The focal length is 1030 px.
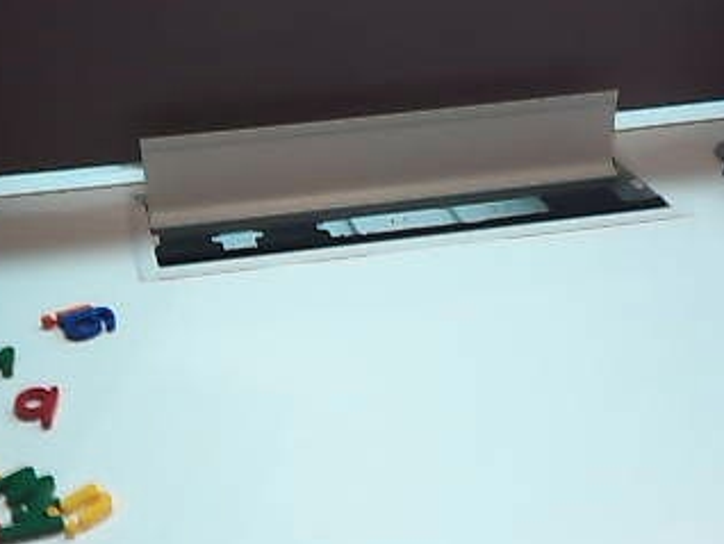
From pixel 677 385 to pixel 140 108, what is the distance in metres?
0.424

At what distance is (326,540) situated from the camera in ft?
1.537

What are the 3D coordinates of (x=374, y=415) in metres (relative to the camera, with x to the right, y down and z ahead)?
(0.007, 0.077, 0.552)

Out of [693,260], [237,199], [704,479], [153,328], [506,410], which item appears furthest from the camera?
[237,199]

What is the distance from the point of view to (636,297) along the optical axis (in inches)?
26.02

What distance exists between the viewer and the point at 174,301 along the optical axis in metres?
0.652

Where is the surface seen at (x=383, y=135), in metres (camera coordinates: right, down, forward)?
(0.016, -0.102, 0.788)

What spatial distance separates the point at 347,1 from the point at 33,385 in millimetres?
366

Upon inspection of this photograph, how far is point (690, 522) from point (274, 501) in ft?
0.633

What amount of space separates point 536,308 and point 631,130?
1.005ft

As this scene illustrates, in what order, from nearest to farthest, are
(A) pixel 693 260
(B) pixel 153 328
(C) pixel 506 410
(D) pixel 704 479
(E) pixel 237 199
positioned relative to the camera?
(D) pixel 704 479 → (C) pixel 506 410 → (B) pixel 153 328 → (A) pixel 693 260 → (E) pixel 237 199

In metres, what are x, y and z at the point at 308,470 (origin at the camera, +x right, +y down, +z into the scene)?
(-0.027, 0.099, 0.511)

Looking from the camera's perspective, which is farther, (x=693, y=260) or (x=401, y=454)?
(x=693, y=260)

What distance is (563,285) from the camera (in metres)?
0.674

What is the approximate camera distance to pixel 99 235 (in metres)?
0.729

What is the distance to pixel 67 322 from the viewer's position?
0.620 meters

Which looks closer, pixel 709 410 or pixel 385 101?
pixel 709 410

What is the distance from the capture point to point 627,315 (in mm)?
644

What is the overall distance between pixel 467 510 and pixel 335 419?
0.093 m

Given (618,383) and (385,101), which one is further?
(385,101)

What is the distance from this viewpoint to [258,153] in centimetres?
76.7

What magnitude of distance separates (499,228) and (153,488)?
13.54 inches

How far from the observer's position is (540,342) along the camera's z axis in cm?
61.5
